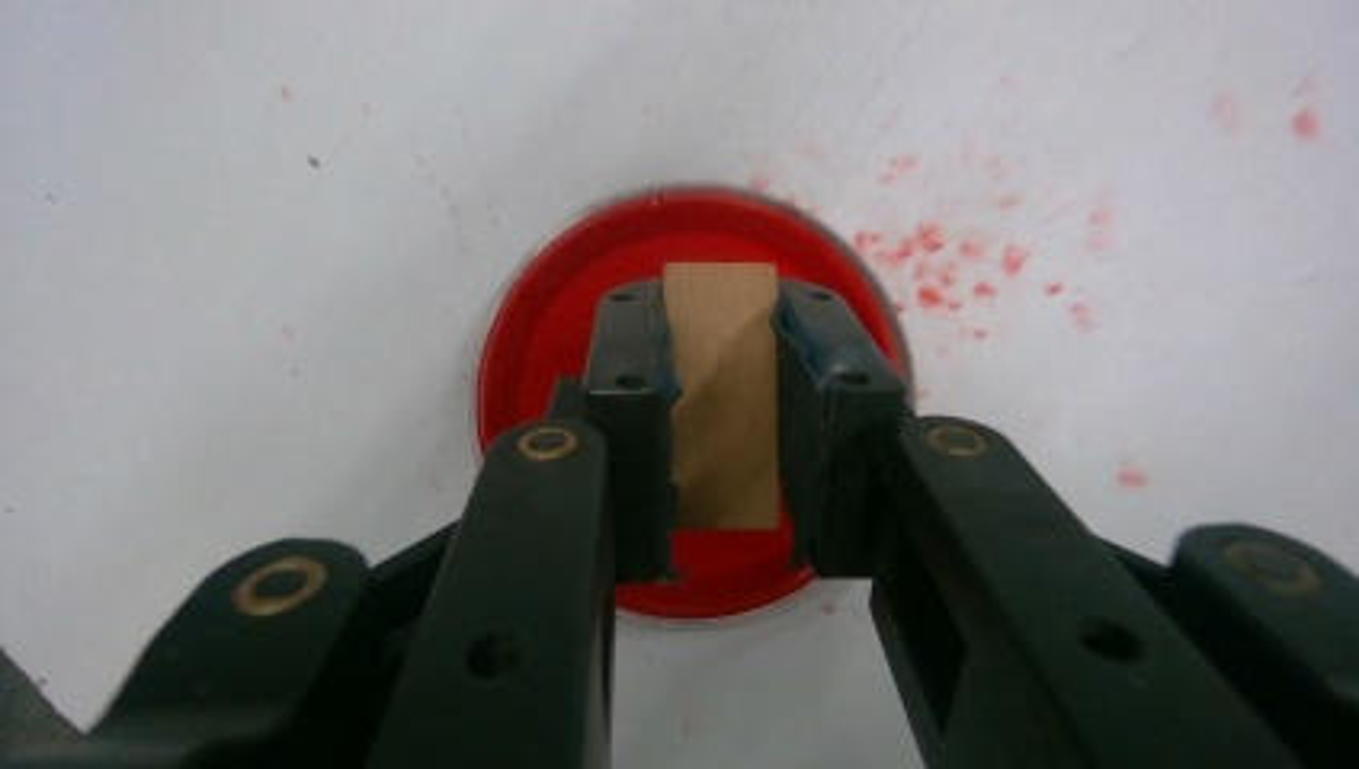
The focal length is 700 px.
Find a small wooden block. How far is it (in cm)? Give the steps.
Position in the image: (719, 296)
Edge pixels: (721, 264), (721, 527)
Span in pixels = 527 − 264 = 263 px
Real span ≈ 3.9 cm
Depth = focal length × real span ÷ span in pixels = 700 × 3.9 ÷ 263 = 10.4 cm
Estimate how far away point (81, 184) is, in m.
0.153
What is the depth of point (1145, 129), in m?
0.133
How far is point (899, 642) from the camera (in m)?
0.078
